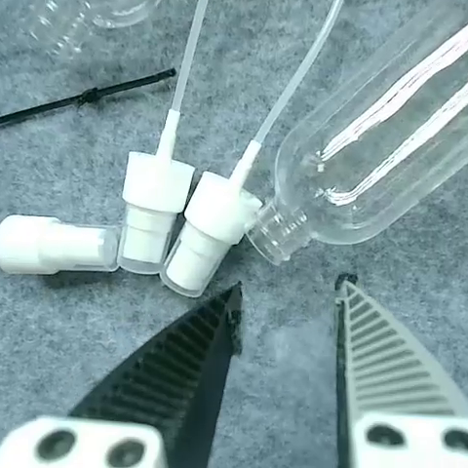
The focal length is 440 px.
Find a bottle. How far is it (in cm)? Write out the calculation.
Pixel: (410, 127)
Endpoints: (362, 63), (451, 176)
Size in pixels = sqrt((451 - 362)**2 + (176 - 63)**2) = 144 px
Real size ~ 4.8 cm
Distance = focal length * real size / size in pixels = 440 * 4.8 / 144 = 14.7 cm
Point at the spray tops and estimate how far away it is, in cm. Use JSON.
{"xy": [152, 209], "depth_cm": 14.9}
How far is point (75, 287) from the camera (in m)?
0.178
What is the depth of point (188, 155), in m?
0.163
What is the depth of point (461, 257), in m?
0.150
